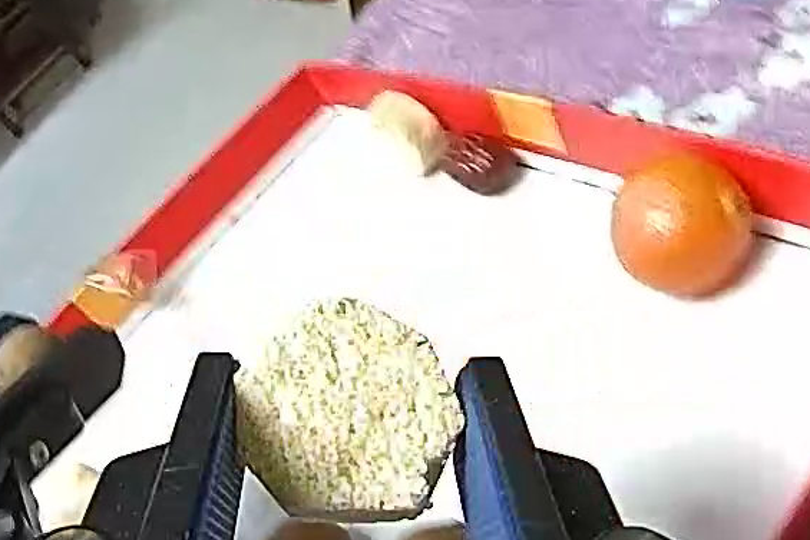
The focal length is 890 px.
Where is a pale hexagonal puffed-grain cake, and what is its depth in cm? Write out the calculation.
Pixel: (349, 411)
Opposite edges: (243, 372), (448, 460)
Apparent size = √((448 − 243)² + (460 − 372)²) = 223 px
Physical size ≈ 3.0 cm
Distance = focal length × physical size / apparent size = 890 × 3.0 / 223 = 12.0 cm
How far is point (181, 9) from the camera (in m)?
3.11
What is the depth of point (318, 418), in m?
0.11
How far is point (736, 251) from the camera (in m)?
0.19
